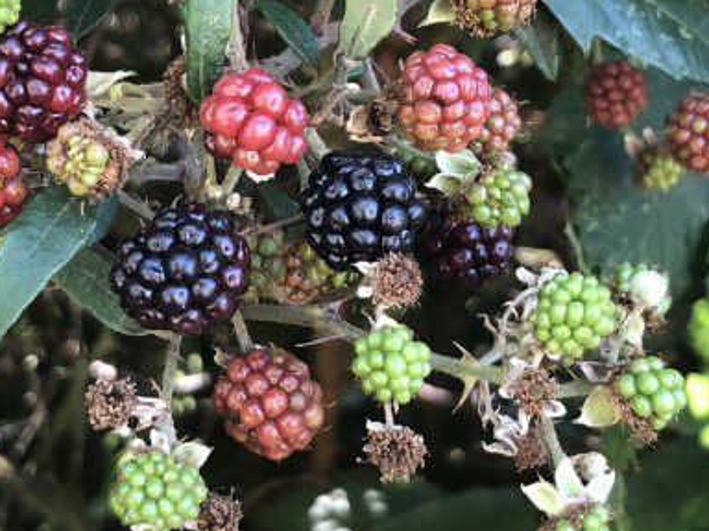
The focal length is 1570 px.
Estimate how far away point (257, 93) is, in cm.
20.7
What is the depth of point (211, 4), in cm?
20.7
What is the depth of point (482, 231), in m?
0.246
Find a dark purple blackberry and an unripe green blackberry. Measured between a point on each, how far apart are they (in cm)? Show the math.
Dark purple blackberry: at (181, 270), depth: about 21.3 cm
Unripe green blackberry: at (156, 491), depth: about 21.9 cm
Offset across the image: about 3.2 cm
Depth offset = 21.9 - 21.3 = 0.6 cm
Distance = sqrt(offset across the image^2 + depth offset^2) = sqrt(3.2^2 + 0.6^2) = 3.3 cm
